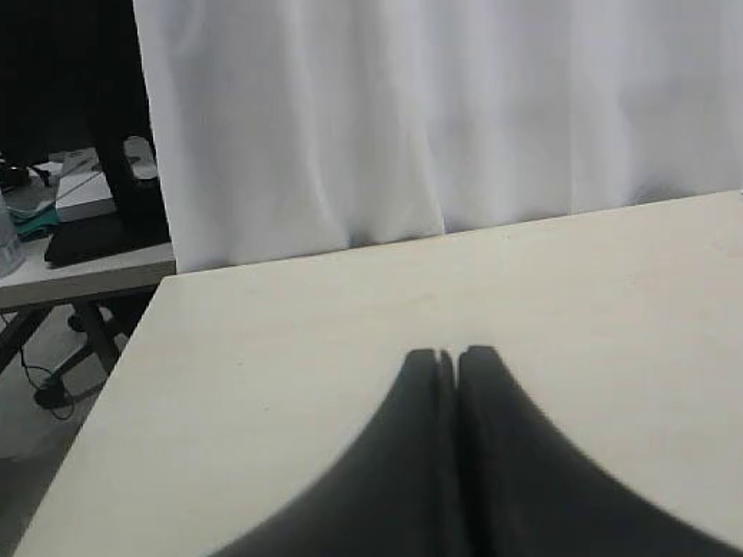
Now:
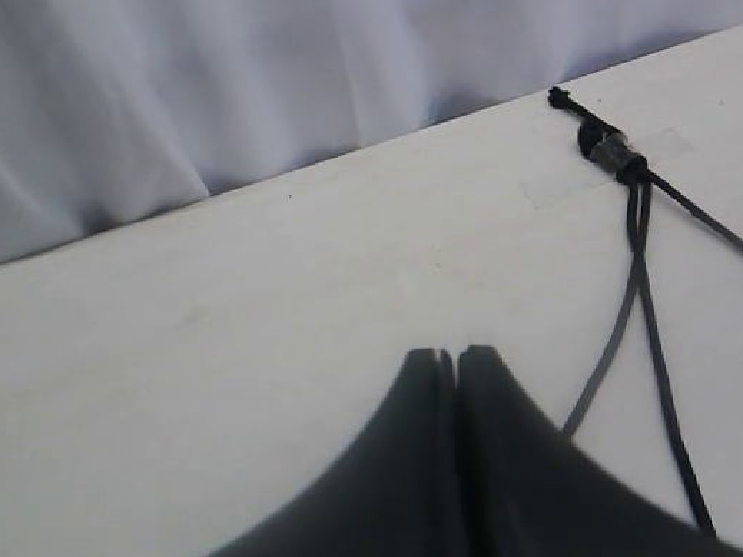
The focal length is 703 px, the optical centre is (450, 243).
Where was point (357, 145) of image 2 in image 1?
[568, 211]
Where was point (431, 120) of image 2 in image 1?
[634, 201]
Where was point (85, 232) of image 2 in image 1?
[350, 245]
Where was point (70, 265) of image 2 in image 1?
[337, 264]
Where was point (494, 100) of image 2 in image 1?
[692, 193]
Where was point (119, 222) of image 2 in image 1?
[375, 242]
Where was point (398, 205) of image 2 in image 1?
[602, 248]
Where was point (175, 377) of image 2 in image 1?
[410, 329]
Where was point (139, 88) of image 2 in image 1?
[421, 129]
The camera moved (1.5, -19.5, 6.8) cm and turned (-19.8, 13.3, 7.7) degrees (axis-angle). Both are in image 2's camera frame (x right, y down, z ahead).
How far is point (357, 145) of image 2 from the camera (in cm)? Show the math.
In image 1: (568, 211)
Lens distortion: small
Corrected for the turn = (568, 211) rotated by (19.8, -13.3, -7.7) degrees = (382, -51)
Disparity in y = -51 - 145 = -196 px
Pixels from centre = -51 - 243 = -294 px
Depth = (focal length * move down - pixels from centre * move ahead) / disparity = (703 * (-19.5) - (-294) * 6.8) / (-196) = (-13708.5 - (-1999.2)) / (-196) = -11709.3 / (-196) = 59.7 cm
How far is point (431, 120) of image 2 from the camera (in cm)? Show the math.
In image 1: (634, 201)
Lens distortion: small
Corrected for the turn = (634, 201) rotated by (19.8, -13.3, -7.7) degrees = (450, -68)
Disparity in y = -68 - 120 = -188 px
Pixels from centre = -68 - 243 = -311 px
Depth = (focal length * move down - pixels from centre * move ahead) / disparity = (703 * (-19.5) - (-311) * 6.8) / (-188) = (-13708.5 - (-2114.8)) / (-188) = -11593.7 / (-188) = 61.7 cm
